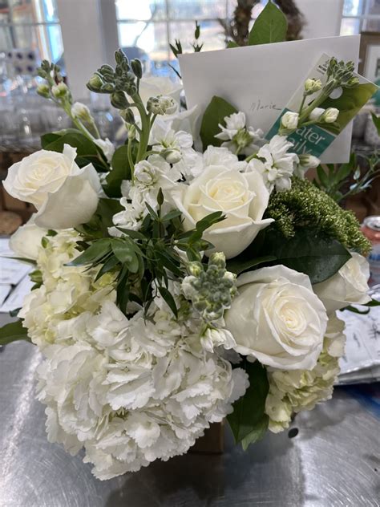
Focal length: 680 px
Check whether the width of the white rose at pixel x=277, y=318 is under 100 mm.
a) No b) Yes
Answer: b) Yes
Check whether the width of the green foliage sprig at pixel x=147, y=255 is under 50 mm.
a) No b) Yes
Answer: a) No
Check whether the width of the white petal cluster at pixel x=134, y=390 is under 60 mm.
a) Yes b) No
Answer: b) No
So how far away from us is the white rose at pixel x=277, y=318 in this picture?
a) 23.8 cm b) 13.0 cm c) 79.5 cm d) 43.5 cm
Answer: d) 43.5 cm
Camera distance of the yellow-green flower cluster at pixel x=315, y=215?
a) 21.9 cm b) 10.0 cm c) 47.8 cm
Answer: c) 47.8 cm
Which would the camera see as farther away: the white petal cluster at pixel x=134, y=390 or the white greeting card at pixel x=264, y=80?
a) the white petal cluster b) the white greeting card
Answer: b) the white greeting card
